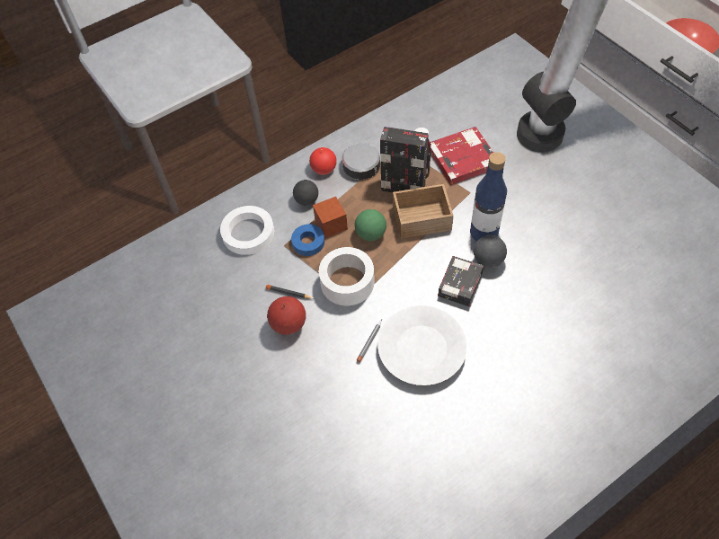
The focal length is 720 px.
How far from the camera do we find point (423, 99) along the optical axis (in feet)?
5.699

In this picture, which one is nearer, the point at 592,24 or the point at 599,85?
the point at 592,24

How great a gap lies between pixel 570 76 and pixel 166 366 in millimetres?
998

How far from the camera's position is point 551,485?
48.23 inches

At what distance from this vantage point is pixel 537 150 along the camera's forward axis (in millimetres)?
1623

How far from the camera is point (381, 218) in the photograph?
147.4cm

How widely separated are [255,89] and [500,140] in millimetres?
1483

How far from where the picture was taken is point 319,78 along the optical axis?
288.8 cm

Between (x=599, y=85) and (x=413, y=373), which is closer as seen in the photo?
(x=413, y=373)

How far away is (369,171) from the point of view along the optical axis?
1584 mm

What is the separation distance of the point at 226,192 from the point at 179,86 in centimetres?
78.6

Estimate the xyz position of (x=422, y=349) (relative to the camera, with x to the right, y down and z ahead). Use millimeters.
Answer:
(121, 153, 1369)

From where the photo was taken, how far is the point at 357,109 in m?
2.787

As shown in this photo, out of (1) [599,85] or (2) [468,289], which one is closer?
(2) [468,289]

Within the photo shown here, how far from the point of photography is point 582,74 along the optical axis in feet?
8.046

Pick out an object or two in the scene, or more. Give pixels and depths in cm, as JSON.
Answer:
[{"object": "ball", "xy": [306, 192], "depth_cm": 153.1}, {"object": "box", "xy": [460, 280], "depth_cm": 141.9}, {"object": "bin", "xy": [422, 211], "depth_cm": 154.7}]

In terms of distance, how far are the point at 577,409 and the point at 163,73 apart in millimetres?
1652

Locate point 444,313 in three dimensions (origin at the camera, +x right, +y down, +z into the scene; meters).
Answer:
(0.165, 0.086, 1.393)
